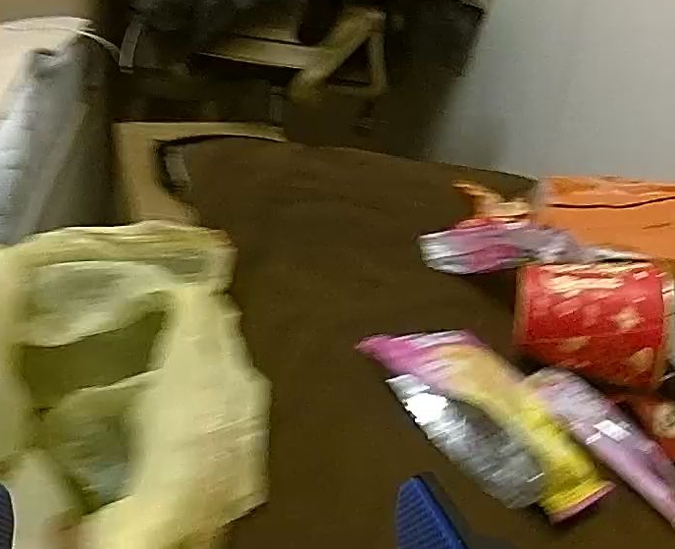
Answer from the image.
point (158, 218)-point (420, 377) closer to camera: Point (420, 377)
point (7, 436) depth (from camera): 0.261 m
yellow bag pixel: (71, 454)
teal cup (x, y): Teal cup not visible
